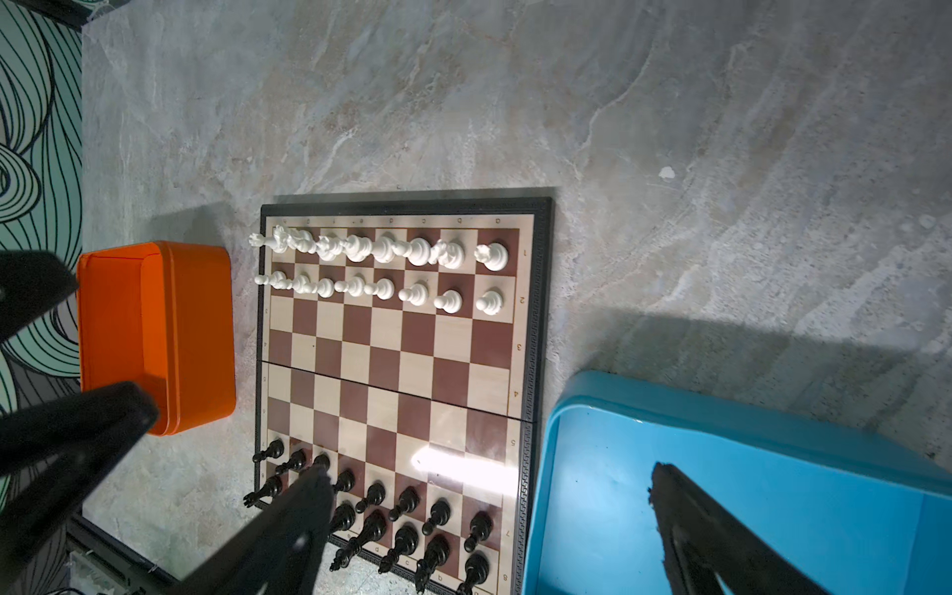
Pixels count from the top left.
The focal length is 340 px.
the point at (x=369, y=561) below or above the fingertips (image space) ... below
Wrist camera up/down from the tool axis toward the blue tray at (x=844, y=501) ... down
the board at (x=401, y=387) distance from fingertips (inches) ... 8
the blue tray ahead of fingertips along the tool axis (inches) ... 2
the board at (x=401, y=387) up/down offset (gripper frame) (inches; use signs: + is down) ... 4
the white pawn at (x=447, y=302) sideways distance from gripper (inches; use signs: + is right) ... -1
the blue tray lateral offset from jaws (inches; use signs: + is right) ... 8
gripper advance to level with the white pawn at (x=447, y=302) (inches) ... 6
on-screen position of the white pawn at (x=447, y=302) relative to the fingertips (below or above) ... above
